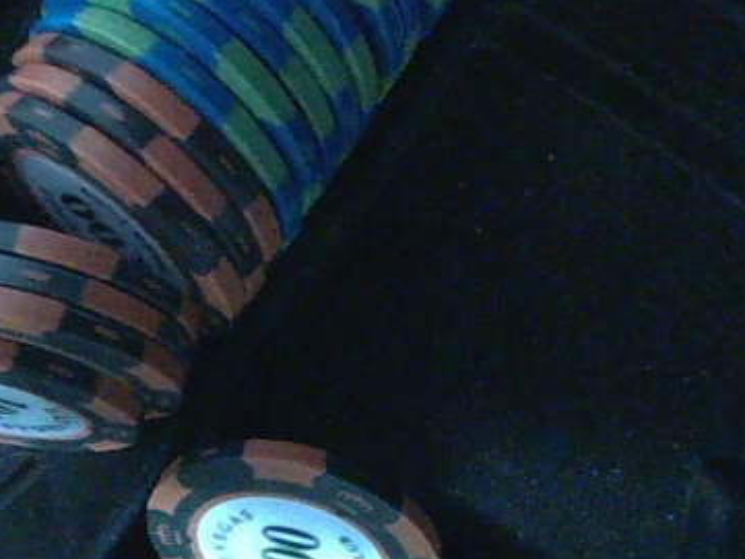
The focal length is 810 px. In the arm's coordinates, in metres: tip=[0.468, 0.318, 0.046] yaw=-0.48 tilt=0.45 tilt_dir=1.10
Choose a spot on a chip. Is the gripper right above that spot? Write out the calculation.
Chip: pixel (261, 520)
Where the gripper would land: (369, 485)
Gap right in the picture ~ -0.013 m
Gap up in the picture ~ -0.007 m
Picture right, in the arm's axes = (cos(yaw), sin(yaw)) = (cos(-0.48), sin(-0.48)) = (0.887, -0.462)
Picture up, in the arm's axes = (-sin(yaw), cos(yaw)) = (0.462, 0.887)
Move = gap right * picture right + gap up * picture up = -0.013 * (0.887, -0.462) + (-0.007) * (0.462, 0.887) = (-0.015, 0.000) m
Target = tip + move = (0.468, 0.318) + (-0.015, 0.000) = (0.453, 0.318) m
Distance to move = sqrt((-0.015)**2 + 0.000**2) = 0.015 m
Lined up (within 0.02 m)? 0.015 < 0.02, so yes
